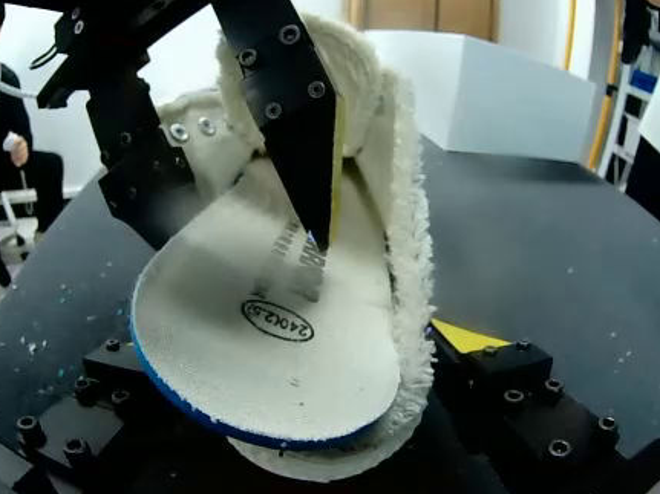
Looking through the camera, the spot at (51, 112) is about 114.0 centimetres away.
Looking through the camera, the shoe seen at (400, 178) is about 10.3 centimetres away.
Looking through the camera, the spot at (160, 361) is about 5.5 centimetres away.
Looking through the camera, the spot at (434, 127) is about 37.8 centimetres away.
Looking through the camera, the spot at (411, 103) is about 11.0 centimetres away.
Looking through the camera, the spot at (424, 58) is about 36.7 centimetres away.
